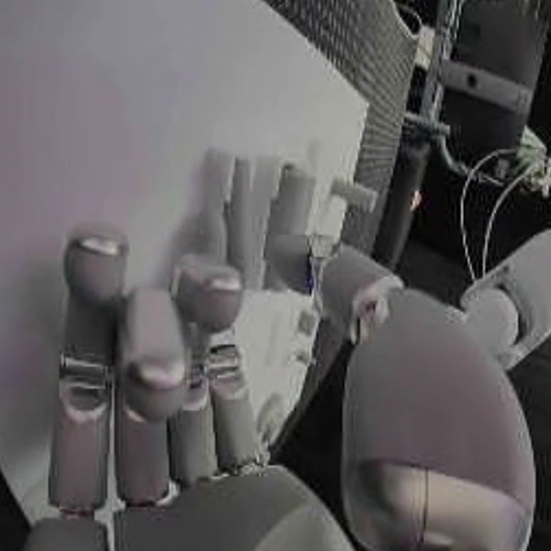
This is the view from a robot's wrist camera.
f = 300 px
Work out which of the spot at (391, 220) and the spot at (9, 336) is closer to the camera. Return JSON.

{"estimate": "spot at (9, 336)"}

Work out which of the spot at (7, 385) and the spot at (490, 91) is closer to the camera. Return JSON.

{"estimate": "spot at (7, 385)"}

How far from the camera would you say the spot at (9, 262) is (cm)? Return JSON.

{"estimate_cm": 6.4}

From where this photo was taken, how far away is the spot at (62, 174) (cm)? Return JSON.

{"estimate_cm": 7.3}

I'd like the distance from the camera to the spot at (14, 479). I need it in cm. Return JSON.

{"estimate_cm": 7.3}

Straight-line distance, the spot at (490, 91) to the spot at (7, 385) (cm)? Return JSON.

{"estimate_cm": 122.3}

